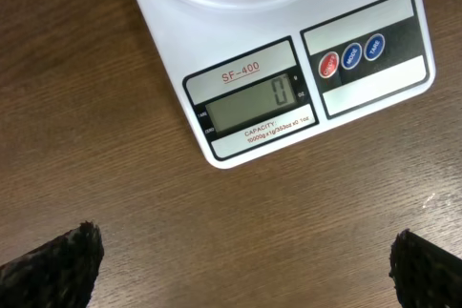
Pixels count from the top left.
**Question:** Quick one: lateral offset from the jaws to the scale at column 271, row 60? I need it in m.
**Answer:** 0.012 m right

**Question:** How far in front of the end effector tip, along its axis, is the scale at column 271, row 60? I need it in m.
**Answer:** approximately 0.111 m

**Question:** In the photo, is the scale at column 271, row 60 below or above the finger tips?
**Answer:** above

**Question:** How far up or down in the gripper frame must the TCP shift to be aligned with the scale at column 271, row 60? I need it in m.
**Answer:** 0.033 m up

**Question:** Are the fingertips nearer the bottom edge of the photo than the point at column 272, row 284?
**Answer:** no

